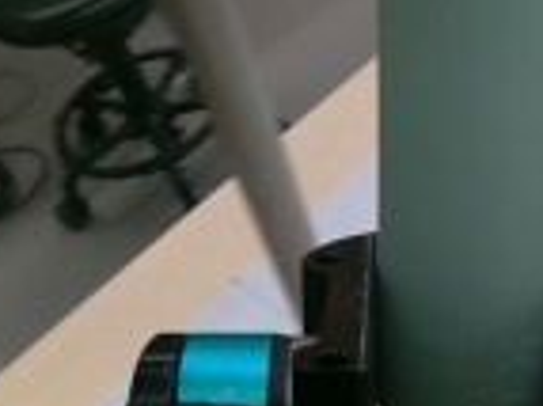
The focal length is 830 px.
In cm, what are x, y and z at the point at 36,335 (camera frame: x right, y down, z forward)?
(-38.3, 22.2, 141.1)

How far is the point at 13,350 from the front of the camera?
1403 mm

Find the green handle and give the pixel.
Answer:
[495, 111]

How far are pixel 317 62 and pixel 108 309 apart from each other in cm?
122.7

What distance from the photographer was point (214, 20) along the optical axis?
0.225 metres

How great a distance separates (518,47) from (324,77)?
5.244 ft

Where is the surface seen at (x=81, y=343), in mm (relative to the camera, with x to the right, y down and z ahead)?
(-114, 87, 519)

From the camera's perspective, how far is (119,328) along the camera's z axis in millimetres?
513

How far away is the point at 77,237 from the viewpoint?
1.546 meters

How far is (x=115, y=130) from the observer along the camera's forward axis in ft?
4.935

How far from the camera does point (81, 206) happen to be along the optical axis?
5.045 ft

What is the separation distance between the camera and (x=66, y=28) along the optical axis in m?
1.209

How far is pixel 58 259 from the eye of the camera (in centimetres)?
151.9
